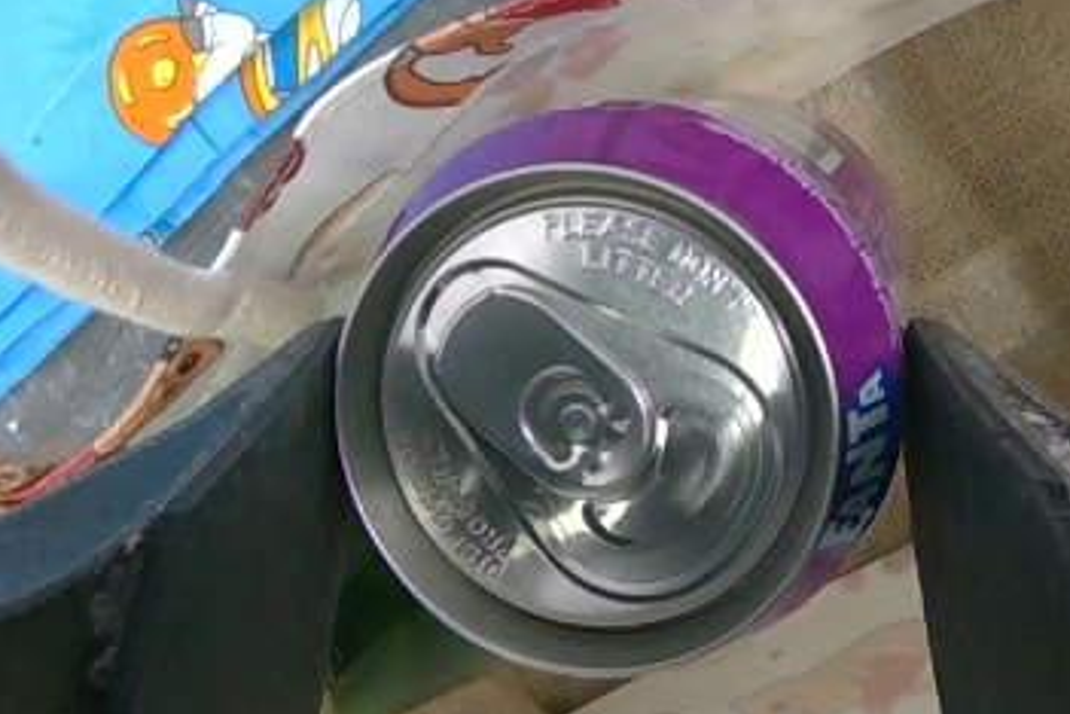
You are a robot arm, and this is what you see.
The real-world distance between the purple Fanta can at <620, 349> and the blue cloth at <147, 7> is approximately 246 millimeters.
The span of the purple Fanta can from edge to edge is 61 millimeters.
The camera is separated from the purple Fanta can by 124 millimeters.
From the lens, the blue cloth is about 320 millimeters away.
